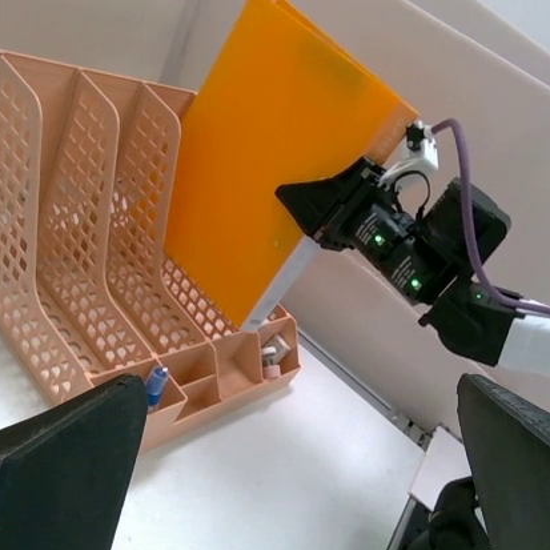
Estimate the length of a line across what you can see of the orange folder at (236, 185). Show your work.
Real size ≈ 32.3 cm
Edge pixels: (178, 263), (340, 49)
Size in the image = √((340 − 178)² + (263 − 49)²) = 268 px
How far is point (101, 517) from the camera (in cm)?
11.9
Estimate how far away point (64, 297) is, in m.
0.65
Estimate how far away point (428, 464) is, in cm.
82.5
